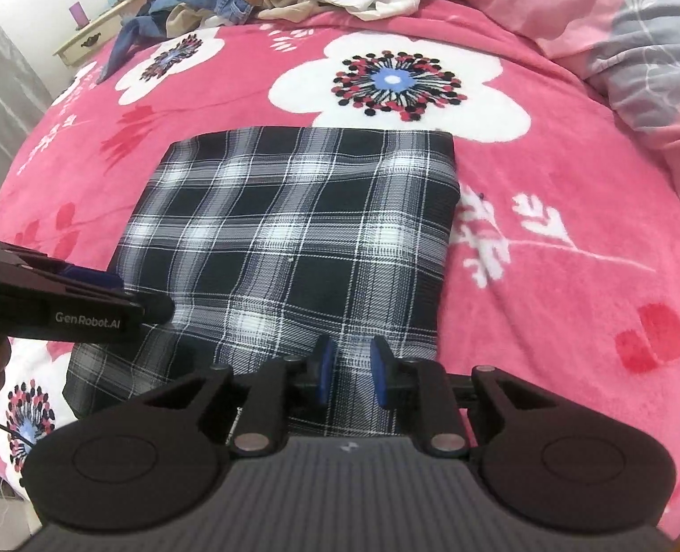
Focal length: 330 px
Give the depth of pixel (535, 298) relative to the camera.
About 17 centimetres.
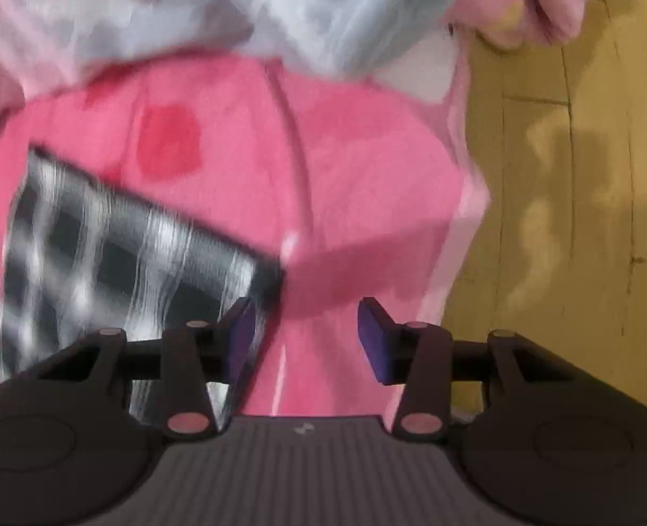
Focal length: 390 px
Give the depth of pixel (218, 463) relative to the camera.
About 5 centimetres.
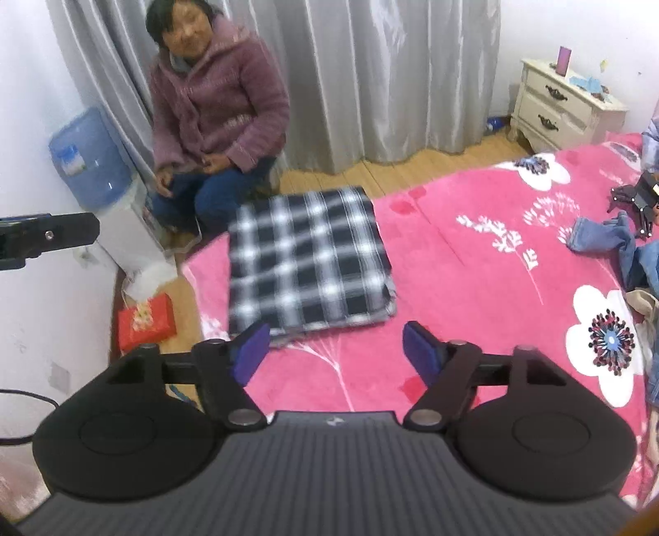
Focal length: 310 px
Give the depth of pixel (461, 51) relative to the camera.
About 111 centimetres.
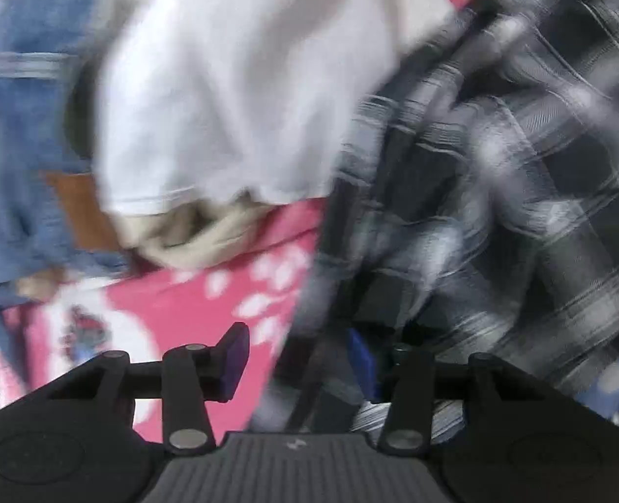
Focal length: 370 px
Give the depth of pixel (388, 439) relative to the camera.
About 6 centimetres.
